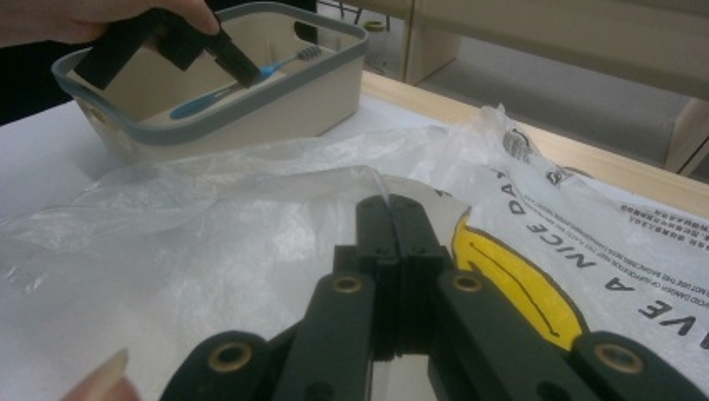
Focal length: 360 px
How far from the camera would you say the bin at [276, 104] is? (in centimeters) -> Maybe 33.0 cm.
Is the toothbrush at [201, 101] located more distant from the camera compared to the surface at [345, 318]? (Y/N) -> Y.
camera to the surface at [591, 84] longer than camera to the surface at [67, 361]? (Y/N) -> Y.
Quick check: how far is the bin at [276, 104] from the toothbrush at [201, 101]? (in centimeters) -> Roughly 17.7 cm in a straight line.
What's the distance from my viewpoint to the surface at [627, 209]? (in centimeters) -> Around 25.2 cm.
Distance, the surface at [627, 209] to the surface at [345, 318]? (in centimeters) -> Roughly 27.2 cm in a straight line.
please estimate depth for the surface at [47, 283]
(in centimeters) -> Roughly 26.7 cm.
